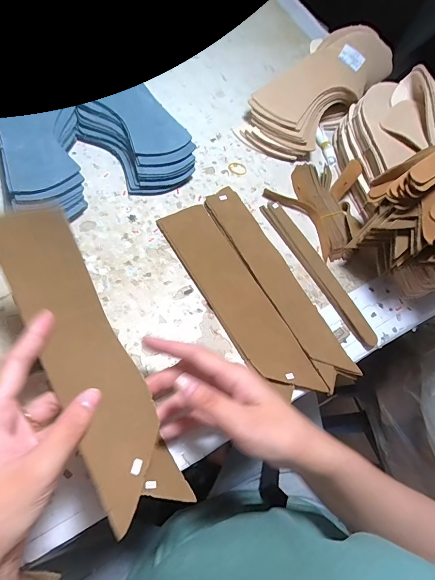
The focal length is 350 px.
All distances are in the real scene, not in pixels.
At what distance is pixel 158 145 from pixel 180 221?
0.086 m

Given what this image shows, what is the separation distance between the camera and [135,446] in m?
0.232

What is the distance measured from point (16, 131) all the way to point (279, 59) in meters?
0.406

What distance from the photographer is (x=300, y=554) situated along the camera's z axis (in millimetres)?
213

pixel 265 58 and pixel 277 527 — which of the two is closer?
pixel 277 527

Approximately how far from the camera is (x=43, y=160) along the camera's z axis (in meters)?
0.353

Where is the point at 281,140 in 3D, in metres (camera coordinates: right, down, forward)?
(0.082, -0.191, 0.445)

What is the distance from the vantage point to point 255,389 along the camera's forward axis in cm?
25.7

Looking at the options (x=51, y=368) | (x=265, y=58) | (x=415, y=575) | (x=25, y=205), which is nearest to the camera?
(x=415, y=575)

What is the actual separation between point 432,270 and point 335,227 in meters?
0.111

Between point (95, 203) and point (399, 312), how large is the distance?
14.28 inches

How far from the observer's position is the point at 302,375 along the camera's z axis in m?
0.337

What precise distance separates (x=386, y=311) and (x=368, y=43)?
0.382 metres

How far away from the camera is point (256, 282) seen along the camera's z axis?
371mm

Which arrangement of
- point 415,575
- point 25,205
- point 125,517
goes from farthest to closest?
point 25,205
point 125,517
point 415,575

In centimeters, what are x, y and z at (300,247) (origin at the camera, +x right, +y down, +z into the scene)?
(9.5, -4.9, 39.8)

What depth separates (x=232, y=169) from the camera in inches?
17.39

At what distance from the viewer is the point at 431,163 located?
287mm

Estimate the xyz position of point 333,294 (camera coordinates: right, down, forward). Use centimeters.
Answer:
(12.6, 0.5, 37.9)

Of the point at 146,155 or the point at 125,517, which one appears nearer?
the point at 125,517

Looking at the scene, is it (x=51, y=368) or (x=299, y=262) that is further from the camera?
(x=299, y=262)

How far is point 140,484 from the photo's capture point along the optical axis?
0.224 meters

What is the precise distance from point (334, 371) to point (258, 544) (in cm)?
16.4
